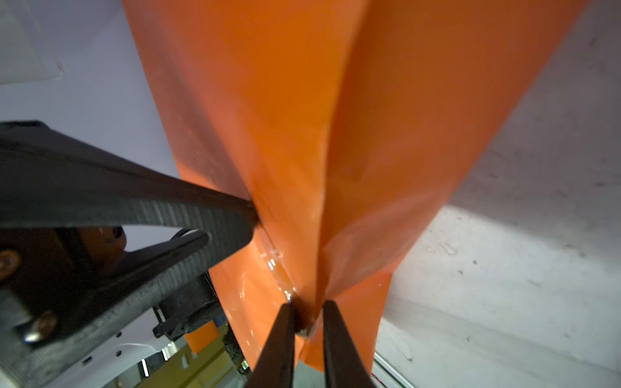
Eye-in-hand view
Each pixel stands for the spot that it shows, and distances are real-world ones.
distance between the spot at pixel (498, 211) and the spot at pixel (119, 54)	60 cm
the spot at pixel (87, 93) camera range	41 cm
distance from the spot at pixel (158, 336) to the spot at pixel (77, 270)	26 cm
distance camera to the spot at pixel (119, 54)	42 cm
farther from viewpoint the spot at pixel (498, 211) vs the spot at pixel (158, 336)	The spot at pixel (158, 336)
